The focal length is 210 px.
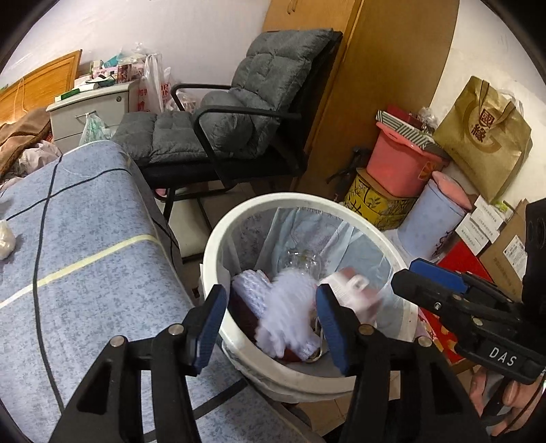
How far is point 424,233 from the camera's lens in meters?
0.584

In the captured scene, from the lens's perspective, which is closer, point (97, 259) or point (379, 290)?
point (97, 259)

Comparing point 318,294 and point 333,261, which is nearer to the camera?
point 318,294

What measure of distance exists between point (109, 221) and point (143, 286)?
94mm

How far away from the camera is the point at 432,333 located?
55.4 cm

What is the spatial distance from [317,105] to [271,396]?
25.58 inches

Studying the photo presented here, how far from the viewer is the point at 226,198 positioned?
3.439 feet

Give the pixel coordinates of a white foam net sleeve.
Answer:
(285, 319)

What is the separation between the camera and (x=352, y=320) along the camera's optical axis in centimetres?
8.3

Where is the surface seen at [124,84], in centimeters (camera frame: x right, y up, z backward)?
(-54.9, 56.5, -48.9)

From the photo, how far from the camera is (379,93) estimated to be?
1.679 ft

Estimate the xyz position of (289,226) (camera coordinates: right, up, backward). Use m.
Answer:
(0.028, 0.011, -0.299)

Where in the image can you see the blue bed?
(85,239)

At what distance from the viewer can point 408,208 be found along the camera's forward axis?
71.4 centimetres

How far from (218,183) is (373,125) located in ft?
2.641

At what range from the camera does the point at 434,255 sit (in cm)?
59.9

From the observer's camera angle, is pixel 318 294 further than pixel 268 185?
No

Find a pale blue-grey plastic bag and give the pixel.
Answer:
(307, 228)

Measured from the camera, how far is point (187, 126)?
52.9cm

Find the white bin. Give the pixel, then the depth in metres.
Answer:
(239,218), 0.229 metres
